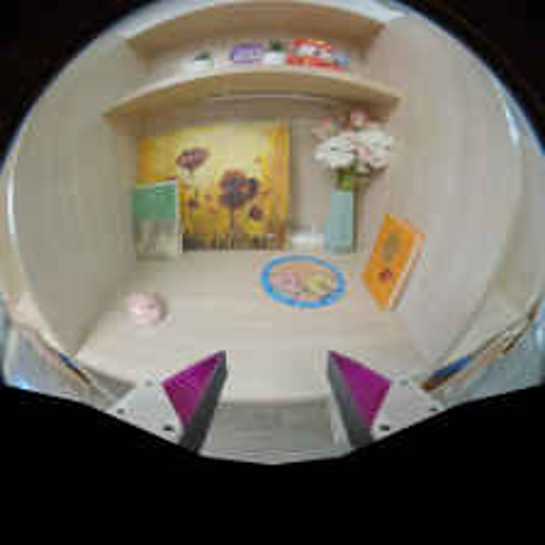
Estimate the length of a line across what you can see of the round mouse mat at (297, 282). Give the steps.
Actual size ≈ 21.4 cm
Opposite edges: (261, 282), (344, 282)
Size in pixels = 344 − 261 = 83 px
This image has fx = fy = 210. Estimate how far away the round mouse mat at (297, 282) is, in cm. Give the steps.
Distance from the camera = focal length × actual size ÷ size in pixels = 210 × 21.4 ÷ 83 = 54.1 cm
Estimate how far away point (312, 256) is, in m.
0.64
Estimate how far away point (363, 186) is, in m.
0.59
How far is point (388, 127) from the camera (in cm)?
38.5
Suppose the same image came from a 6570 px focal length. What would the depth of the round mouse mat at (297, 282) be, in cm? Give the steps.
Distance from the camera = focal length × actual size ÷ size in pixels = 6570 × 21.4 ÷ 83 = 1694.0 cm
